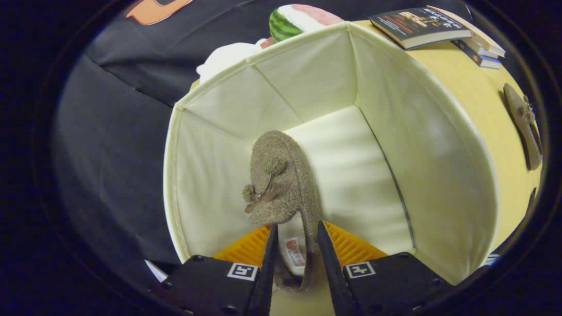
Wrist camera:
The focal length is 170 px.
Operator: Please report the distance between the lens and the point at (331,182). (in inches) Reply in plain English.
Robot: The range from the camera to the point at (331,182) is 7.5 inches.
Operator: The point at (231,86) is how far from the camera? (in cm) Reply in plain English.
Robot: The point at (231,86) has a depth from the camera of 15.0 centimetres.
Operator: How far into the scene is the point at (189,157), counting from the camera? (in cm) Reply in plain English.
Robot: The distance from the camera to the point at (189,157) is 15.3 centimetres.
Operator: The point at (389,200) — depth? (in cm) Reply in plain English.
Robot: Looking through the camera, the point at (389,200) is about 15.3 centimetres away.
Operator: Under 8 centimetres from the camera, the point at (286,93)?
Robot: no
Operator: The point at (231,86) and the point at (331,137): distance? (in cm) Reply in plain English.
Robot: Taking depth into account, the point at (231,86) and the point at (331,137) are 14.5 centimetres apart.
